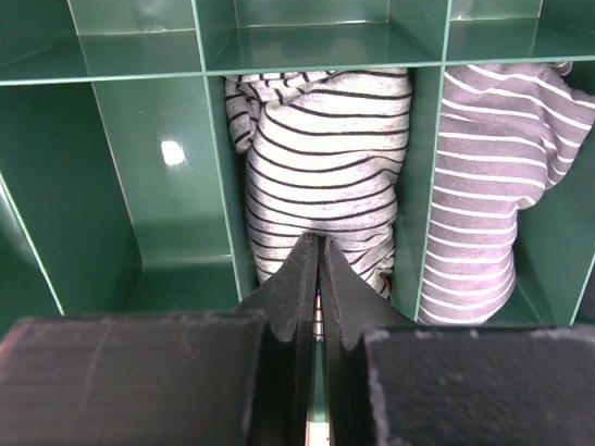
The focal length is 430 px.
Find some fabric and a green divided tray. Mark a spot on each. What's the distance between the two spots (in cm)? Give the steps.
Fabric: pixel (321, 135), depth ≈ 12.7 cm
Green divided tray: pixel (107, 29), depth ≈ 15.8 cm
Gap in the image plane ≈ 9.1 cm
Depth gap = 15.8 - 12.7 = 3.1 cm
Straight-line distance = √(gap in the image plane² + depth gap²) = √(9.1² + 3.1²) = 9.6 cm
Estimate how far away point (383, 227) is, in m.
0.153
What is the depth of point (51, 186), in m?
0.138
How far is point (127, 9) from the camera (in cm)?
15.5
